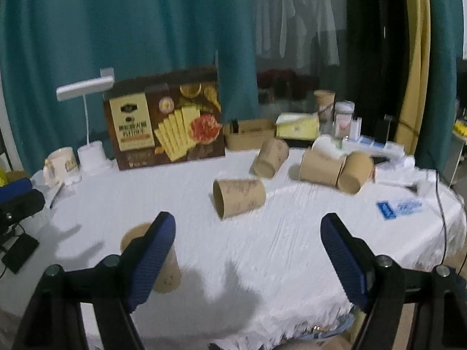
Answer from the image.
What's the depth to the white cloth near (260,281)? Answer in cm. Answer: 27.8 centimetres.
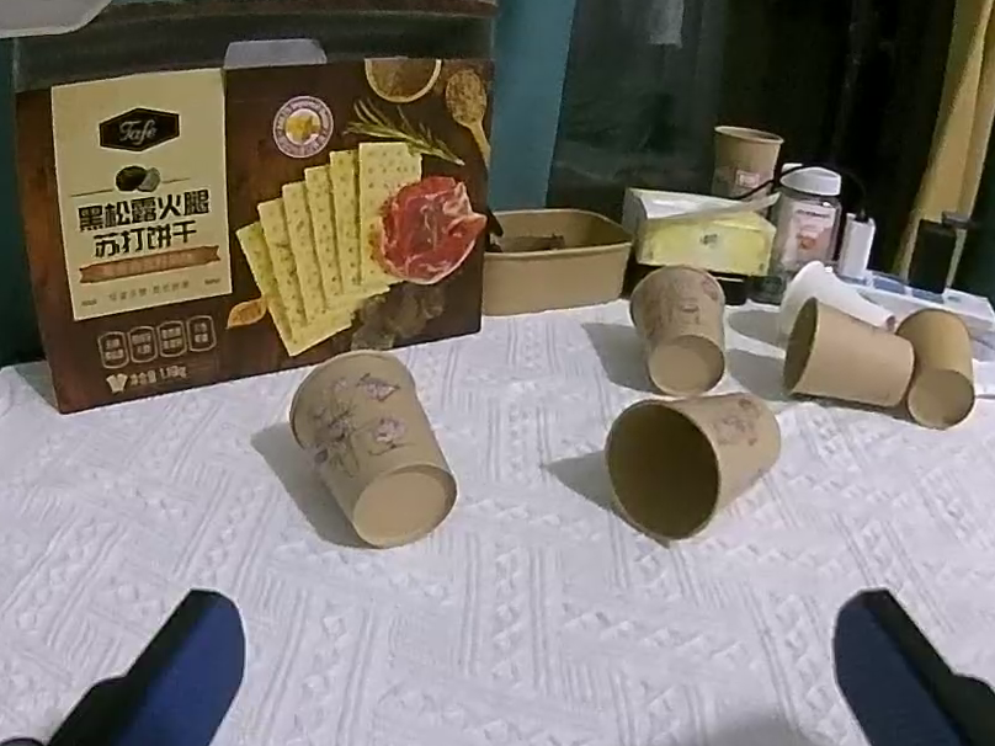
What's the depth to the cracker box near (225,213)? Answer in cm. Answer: 44.8 centimetres.
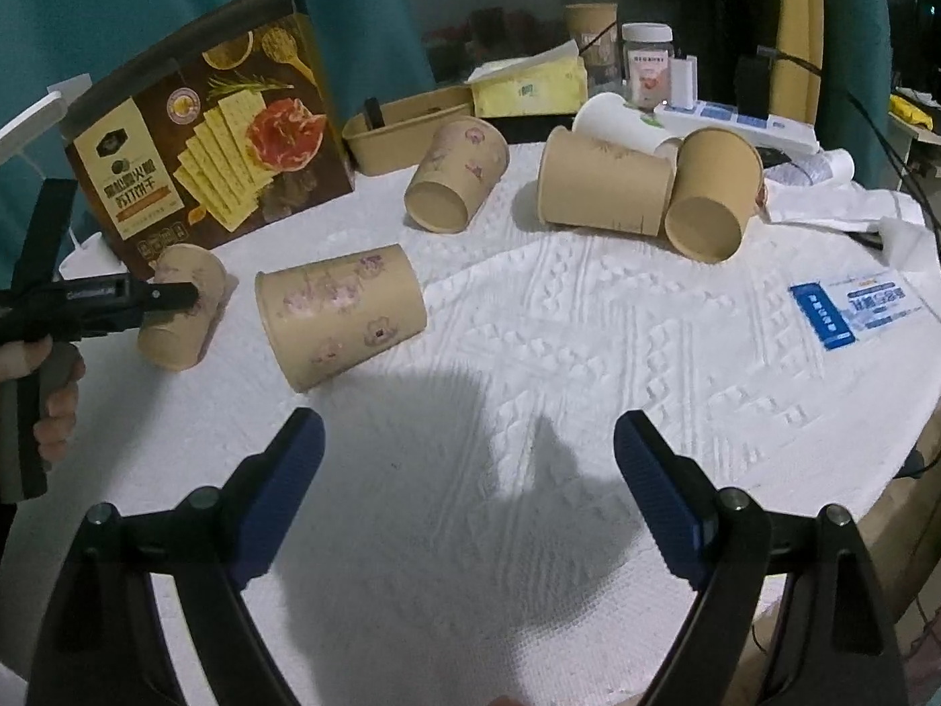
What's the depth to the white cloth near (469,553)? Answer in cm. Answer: 14.6 centimetres.
